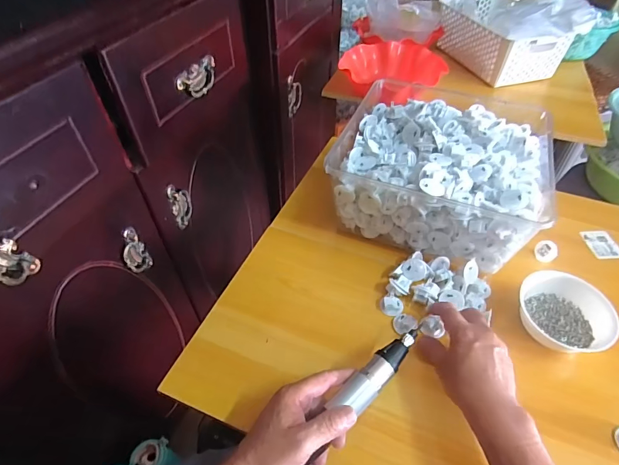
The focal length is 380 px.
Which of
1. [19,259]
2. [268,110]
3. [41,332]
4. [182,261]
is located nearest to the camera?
[19,259]

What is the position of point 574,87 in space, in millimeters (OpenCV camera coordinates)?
(599, -328, 852)

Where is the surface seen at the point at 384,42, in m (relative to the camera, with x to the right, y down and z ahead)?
(0.173, -0.436, 0.873)

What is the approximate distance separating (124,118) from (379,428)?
1.584ft

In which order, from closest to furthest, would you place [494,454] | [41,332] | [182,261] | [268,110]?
1. [494,454]
2. [41,332]
3. [182,261]
4. [268,110]

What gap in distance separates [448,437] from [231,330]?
295 mm

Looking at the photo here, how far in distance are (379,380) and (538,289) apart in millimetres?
292

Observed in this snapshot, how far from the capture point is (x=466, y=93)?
861 millimetres

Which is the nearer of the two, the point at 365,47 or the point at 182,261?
the point at 182,261

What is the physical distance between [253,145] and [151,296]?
1.209 ft

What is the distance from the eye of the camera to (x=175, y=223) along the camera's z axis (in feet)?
2.098

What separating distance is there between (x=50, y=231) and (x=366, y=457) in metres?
0.427

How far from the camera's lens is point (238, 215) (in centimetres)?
84.4

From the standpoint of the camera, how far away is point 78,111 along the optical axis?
408 mm

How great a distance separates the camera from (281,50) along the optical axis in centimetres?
71.5

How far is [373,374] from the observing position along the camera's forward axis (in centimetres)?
40.6

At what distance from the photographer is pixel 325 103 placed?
0.990 metres

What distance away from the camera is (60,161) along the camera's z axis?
1.325 feet

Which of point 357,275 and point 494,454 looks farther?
point 357,275

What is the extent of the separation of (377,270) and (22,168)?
1.495 ft

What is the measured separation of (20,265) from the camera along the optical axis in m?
0.391

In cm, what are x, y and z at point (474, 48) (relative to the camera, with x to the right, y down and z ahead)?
(38.2, -42.7, 87.9)

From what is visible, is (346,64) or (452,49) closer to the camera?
(346,64)
